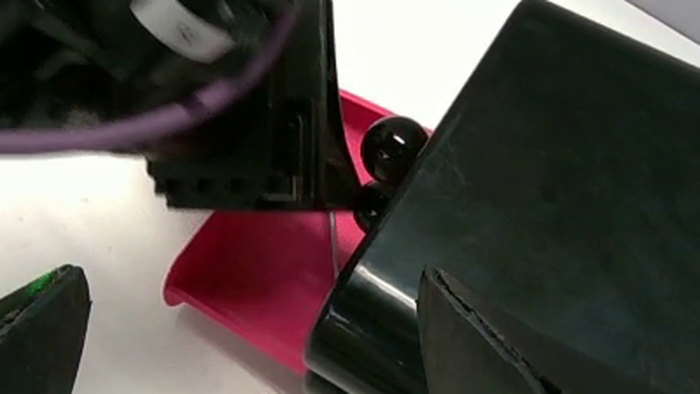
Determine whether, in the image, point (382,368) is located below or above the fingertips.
below

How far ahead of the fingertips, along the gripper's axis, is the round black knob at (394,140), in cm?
12.2

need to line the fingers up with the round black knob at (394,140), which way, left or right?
right

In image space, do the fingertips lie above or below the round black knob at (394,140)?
below

